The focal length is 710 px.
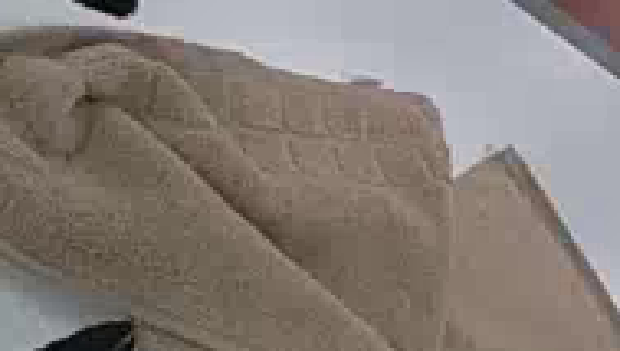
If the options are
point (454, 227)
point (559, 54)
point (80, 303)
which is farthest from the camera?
point (559, 54)

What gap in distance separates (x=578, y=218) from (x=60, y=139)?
14.56 inches

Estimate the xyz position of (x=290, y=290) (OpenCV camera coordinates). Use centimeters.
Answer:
(-0.8, 5.0, 31.5)

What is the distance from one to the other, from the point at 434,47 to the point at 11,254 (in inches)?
12.16

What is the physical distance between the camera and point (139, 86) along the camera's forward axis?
0.323 m

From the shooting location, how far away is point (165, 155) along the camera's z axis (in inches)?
12.15

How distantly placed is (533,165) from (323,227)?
22.3cm

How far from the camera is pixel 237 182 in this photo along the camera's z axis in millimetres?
330

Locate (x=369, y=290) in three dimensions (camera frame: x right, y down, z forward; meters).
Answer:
(0.030, 0.057, 0.355)

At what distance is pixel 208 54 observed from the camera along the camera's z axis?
0.362 metres

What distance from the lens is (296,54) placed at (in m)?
0.408

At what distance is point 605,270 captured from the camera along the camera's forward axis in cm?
50.6

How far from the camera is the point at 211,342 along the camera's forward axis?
0.995 feet

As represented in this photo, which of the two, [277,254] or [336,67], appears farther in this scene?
[336,67]

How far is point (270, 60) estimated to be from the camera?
395 millimetres

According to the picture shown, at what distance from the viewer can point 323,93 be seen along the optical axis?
1.297ft

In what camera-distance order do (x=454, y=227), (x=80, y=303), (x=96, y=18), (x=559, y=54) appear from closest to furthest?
1. (x=80, y=303)
2. (x=96, y=18)
3. (x=454, y=227)
4. (x=559, y=54)

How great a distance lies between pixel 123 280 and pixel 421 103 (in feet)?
0.739

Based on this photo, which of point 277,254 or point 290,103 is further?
point 290,103

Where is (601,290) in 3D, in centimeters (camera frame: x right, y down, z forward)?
(20.7, 8.2, 48.2)

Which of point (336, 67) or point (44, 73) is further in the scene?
point (336, 67)

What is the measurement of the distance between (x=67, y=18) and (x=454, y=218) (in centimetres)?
23.1
